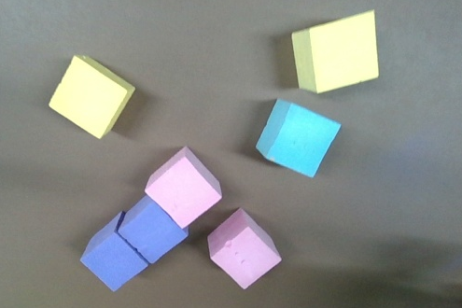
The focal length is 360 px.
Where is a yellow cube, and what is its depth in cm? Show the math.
Pixel: (333, 52)
Endpoints: (330, 23), (346, 85)
Span in the image = √((346 − 330)² + (85 − 23)²) = 64 px
True span ≈ 6.0 cm
Depth = focal length × true span ÷ span in the image = 360 × 6.0 ÷ 64 = 33.8 cm
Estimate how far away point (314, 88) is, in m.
0.365
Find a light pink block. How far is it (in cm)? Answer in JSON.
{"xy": [182, 186], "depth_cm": 39.9}
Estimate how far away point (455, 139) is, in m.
0.431
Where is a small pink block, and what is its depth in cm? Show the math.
Pixel: (243, 248)
Endpoints: (219, 226), (265, 272)
Span in the image = √((265 − 219)² + (272 − 226)²) = 65 px
True span ≈ 8.1 cm
Depth = focal length × true span ÷ span in the image = 360 × 8.1 ÷ 65 = 44.9 cm
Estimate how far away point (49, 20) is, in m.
0.397
